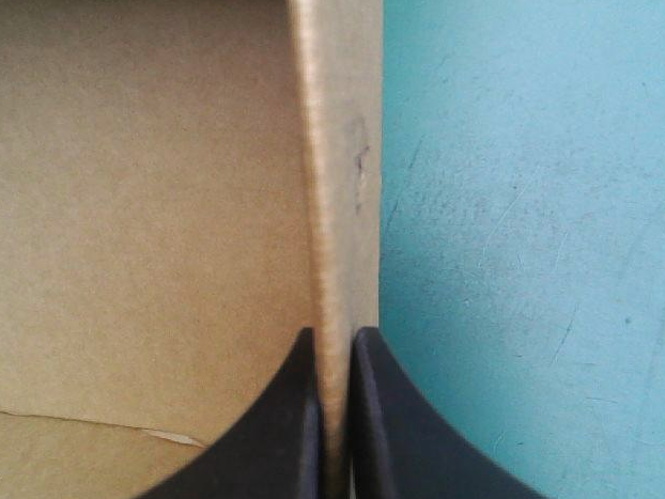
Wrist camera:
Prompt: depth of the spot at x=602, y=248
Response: About 36.7 centimeters.

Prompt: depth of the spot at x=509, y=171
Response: About 39.2 centimeters.

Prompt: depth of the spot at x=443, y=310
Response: About 38.6 centimeters.

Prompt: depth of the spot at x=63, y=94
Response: About 18.4 centimeters.

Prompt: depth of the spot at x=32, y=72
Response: About 18.4 centimeters.

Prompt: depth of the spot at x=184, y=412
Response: About 21.1 centimeters.

